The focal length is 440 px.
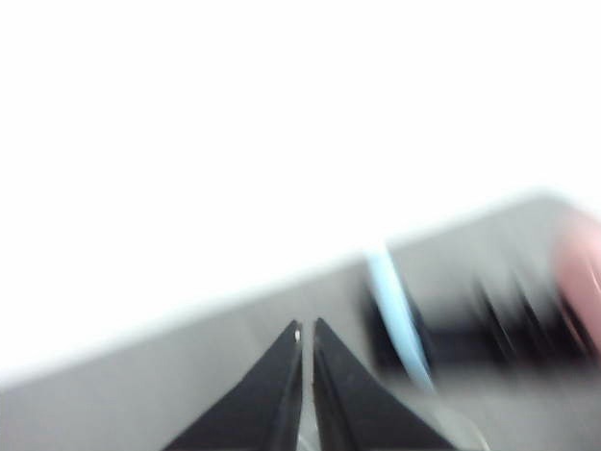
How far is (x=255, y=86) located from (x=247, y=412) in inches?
25.28

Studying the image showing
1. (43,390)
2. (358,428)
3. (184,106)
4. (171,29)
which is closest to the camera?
(358,428)

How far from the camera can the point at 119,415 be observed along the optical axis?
0.67 metres

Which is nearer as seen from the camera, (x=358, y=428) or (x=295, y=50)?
(x=358, y=428)

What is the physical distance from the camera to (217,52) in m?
0.62

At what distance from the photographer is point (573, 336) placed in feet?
2.24

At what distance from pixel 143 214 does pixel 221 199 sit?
124 millimetres

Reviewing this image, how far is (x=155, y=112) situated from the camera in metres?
0.62

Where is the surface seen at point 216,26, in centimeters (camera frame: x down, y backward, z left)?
(-27.2, -60.3, 11.4)

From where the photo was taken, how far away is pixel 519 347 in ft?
2.35

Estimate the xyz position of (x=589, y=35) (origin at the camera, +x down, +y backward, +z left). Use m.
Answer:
(-0.419, -0.944, -0.637)

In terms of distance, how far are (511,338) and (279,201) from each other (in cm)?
46.3

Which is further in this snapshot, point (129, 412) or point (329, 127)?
point (329, 127)

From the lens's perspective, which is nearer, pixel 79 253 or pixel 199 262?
pixel 79 253

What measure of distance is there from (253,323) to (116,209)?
31.2 cm

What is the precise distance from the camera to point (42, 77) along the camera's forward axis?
1.781ft

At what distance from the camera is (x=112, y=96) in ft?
1.93

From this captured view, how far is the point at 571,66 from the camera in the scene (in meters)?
0.97

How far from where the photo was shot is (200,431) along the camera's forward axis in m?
0.07

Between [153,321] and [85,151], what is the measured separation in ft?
1.07

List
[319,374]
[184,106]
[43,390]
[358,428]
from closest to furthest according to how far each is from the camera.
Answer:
[358,428] < [319,374] < [184,106] < [43,390]

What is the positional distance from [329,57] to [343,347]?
668mm

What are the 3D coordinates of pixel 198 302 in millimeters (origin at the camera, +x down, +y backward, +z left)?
(142, -812, 188)
